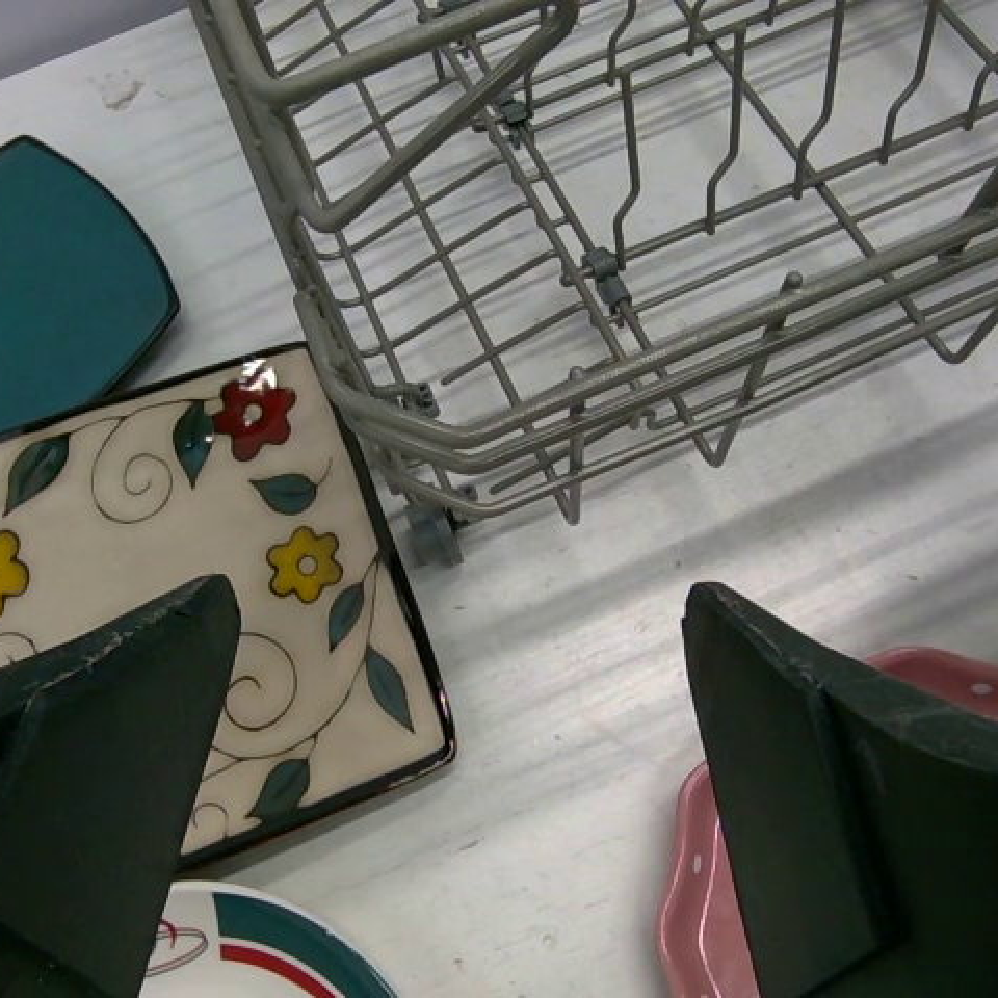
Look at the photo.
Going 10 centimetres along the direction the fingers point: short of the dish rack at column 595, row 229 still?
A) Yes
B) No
A
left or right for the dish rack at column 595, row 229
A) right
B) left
A
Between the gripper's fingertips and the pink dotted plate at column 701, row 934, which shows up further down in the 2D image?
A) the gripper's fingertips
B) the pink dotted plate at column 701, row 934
B
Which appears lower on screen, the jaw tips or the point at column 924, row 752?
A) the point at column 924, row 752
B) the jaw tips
A
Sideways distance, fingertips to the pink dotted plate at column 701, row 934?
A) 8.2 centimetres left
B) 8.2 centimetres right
B
